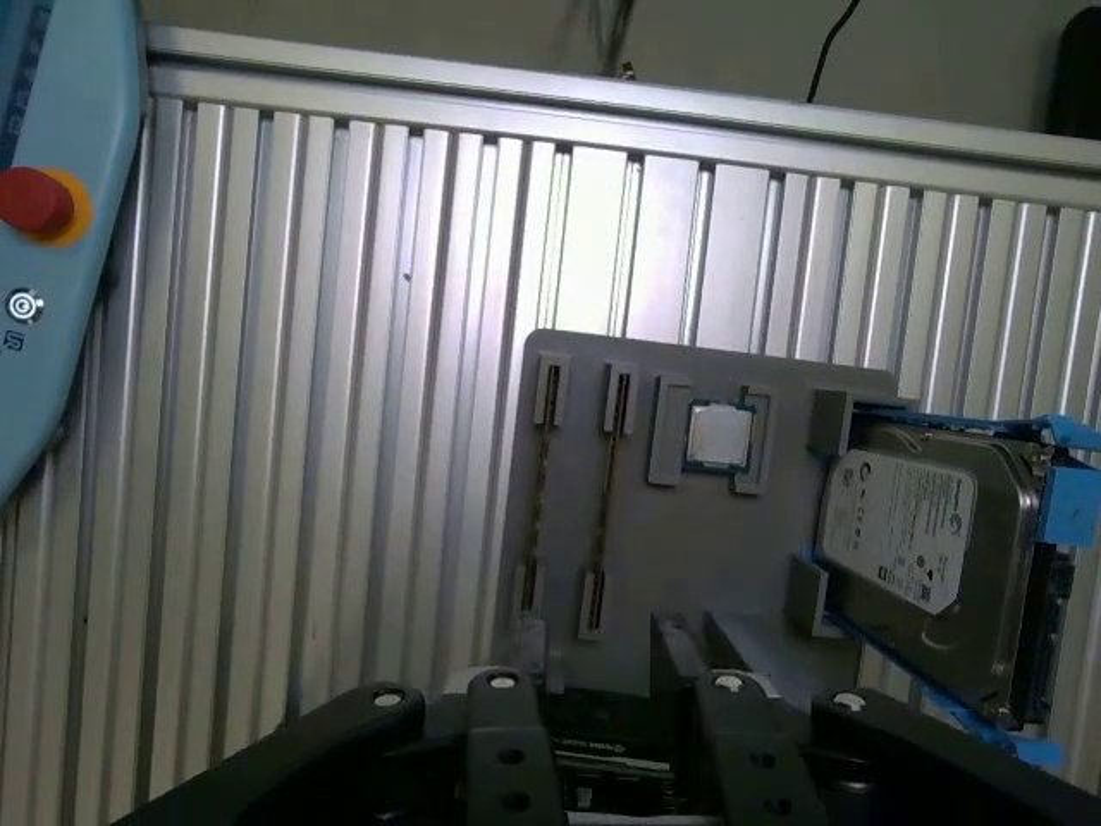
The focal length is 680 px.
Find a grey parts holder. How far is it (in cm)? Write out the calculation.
Position in the image: (616, 515)
Opposite edges: (509, 501), (812, 538)
Size in pixels = √((812 - 509)² + (538 - 501)²) = 305 px
Physical size ≈ 16.8 cm
Depth = focal length · physical size / size in pixels = 680 · 16.8 / 305 = 37.5 cm
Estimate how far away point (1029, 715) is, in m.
0.23
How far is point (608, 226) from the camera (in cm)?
36.7
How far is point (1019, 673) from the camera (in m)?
0.23
